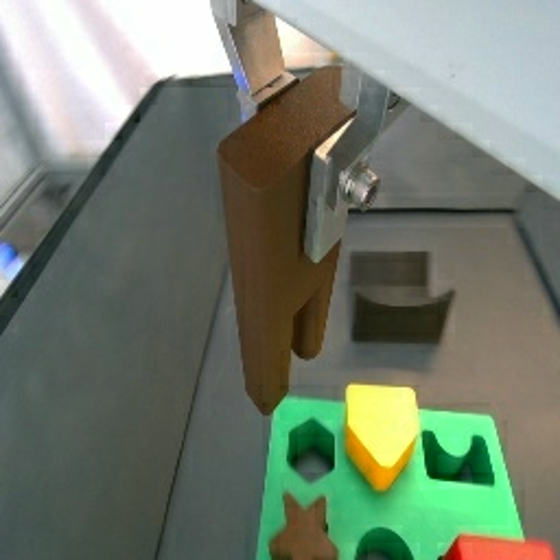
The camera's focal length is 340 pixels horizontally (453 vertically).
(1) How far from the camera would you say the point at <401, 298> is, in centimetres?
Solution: 50.8 centimetres
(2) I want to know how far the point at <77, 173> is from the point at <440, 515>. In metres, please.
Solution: 0.950 metres
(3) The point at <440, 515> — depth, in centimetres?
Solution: 30.6 centimetres
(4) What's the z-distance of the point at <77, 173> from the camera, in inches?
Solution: 34.7 inches
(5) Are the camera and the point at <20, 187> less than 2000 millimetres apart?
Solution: Yep
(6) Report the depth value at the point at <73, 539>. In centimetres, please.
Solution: 30.6 centimetres
